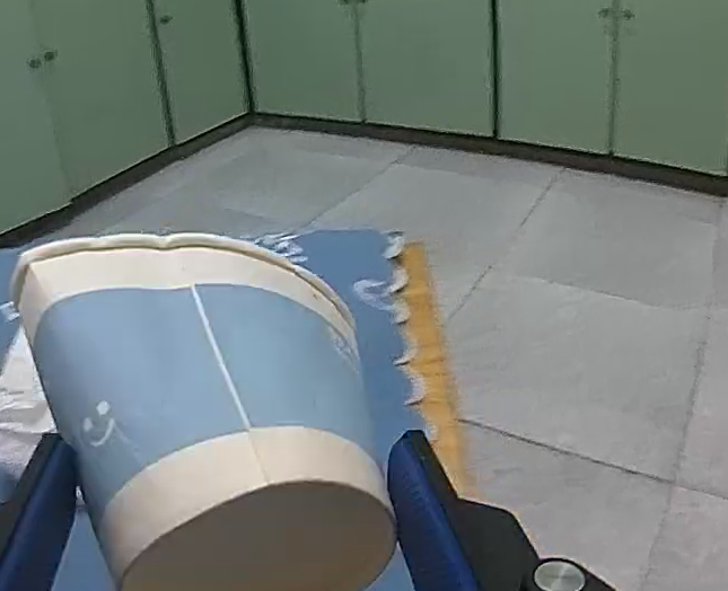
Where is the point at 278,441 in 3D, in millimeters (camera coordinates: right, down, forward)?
(-12, 21, 99)

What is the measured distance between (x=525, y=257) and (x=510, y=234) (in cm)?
11.9

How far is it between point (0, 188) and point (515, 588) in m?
1.848

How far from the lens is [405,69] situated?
2146 mm

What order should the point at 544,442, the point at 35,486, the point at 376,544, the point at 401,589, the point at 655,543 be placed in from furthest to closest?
the point at 544,442 → the point at 655,543 → the point at 401,589 → the point at 376,544 → the point at 35,486

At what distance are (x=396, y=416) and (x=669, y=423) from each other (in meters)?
0.879

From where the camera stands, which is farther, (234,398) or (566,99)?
(566,99)

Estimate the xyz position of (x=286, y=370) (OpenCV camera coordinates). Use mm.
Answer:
(-12, 12, 110)

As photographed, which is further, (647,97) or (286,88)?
(286,88)

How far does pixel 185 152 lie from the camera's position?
226.2 centimetres

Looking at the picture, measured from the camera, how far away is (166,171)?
7.084 ft

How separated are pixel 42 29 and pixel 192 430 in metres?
1.879

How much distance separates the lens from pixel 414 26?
2050mm

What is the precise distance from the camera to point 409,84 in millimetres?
2166

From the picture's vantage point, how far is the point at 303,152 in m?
2.252

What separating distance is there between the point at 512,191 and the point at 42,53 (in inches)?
52.87

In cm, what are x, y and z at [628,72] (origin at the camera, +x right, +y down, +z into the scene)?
(76.9, -60.8, 179.7)

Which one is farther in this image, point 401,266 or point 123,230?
point 123,230

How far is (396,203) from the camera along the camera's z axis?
1857 millimetres

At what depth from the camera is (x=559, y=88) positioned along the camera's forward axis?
1925 mm

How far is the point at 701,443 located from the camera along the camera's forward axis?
100.7 cm

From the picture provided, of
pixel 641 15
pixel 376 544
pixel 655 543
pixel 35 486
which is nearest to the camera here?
pixel 35 486

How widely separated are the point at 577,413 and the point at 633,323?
0.315 metres
